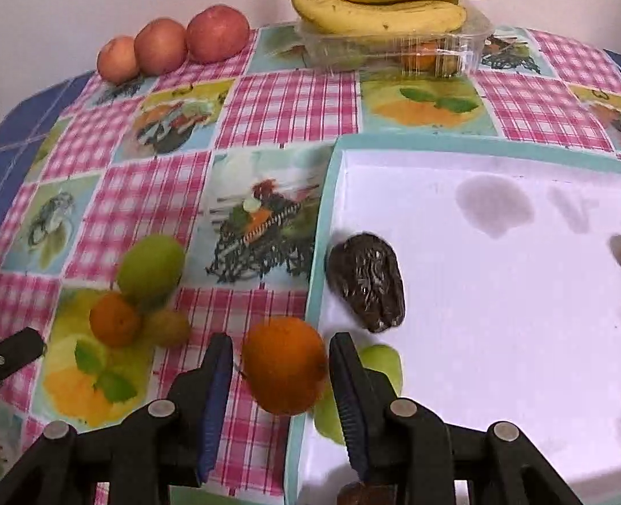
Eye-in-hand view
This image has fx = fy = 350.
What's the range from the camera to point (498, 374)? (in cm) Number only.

17

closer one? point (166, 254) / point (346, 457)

point (346, 457)

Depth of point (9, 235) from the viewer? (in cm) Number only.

29

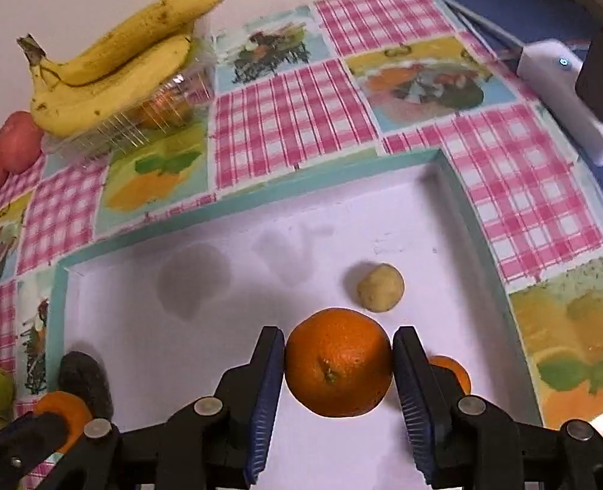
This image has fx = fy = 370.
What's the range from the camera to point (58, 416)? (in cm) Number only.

14

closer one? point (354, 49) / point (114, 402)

point (114, 402)

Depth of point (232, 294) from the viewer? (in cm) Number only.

23

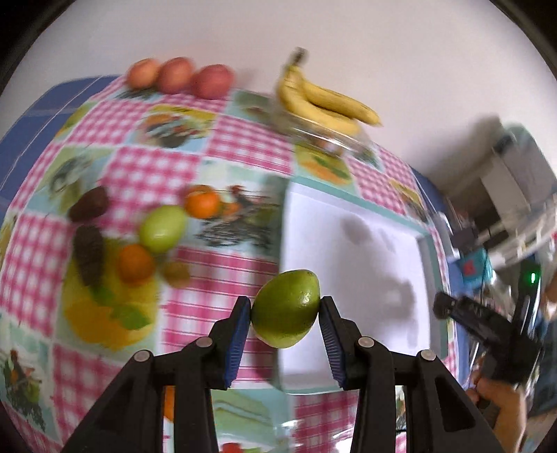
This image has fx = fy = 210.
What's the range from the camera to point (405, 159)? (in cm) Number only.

51

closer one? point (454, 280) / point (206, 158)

point (206, 158)

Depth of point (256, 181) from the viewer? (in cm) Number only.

26

